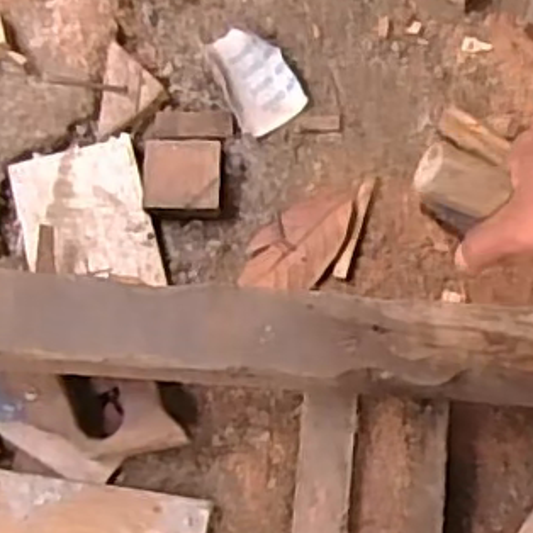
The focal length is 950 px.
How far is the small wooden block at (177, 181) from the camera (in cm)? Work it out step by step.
Edge pixels: (142, 177), (222, 177)
True size ≈ 6.4 cm
Size in pixels = 222 - 142 = 80 px
Distance from the camera = focal length · true size / size in pixels = 950 · 6.4 / 80 = 76.0 cm
